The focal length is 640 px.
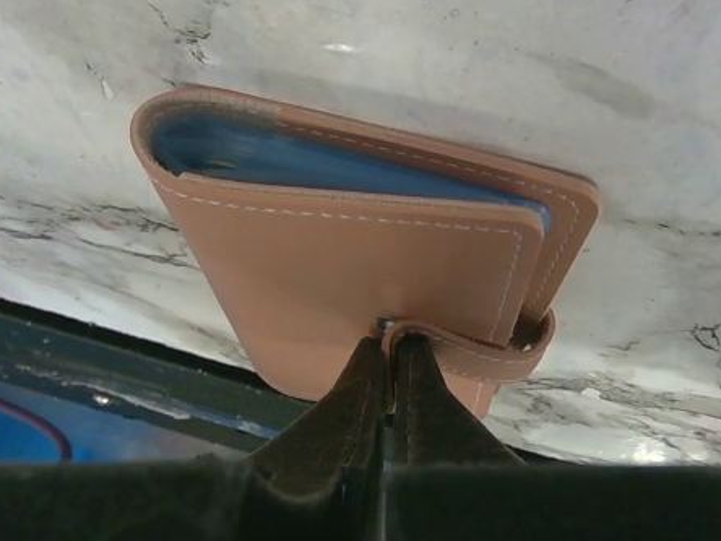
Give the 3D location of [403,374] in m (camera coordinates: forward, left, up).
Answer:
(0.112, -0.008, -0.018)

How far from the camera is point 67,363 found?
32.7cm

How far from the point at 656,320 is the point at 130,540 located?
0.430ft

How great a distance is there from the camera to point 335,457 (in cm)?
7.9

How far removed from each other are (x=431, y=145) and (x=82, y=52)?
63 millimetres

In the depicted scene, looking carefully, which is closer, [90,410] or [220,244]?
[220,244]

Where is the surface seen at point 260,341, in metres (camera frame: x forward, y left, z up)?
(0.169, 0.026, -0.019)

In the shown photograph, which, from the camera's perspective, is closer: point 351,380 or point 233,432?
point 351,380

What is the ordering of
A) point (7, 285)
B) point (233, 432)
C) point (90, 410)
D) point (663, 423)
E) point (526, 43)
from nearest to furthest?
point (526, 43), point (663, 423), point (7, 285), point (233, 432), point (90, 410)

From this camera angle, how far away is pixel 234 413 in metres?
0.328

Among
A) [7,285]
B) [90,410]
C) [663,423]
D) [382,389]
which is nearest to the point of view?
[382,389]

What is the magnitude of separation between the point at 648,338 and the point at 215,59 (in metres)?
0.112

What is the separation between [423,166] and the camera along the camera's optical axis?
0.110m

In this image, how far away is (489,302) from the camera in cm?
12.7

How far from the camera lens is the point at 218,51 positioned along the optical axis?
105mm

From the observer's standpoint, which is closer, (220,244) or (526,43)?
(526,43)

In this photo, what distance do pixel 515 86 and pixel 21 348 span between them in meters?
0.308

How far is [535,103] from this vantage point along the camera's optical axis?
9.4cm

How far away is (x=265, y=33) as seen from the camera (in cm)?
9.8

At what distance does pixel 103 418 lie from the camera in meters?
0.411

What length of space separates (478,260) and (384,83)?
0.037 meters

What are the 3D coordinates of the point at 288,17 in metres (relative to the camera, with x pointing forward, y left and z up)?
(0.094, 0.010, 0.037)

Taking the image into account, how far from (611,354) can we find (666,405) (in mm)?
34
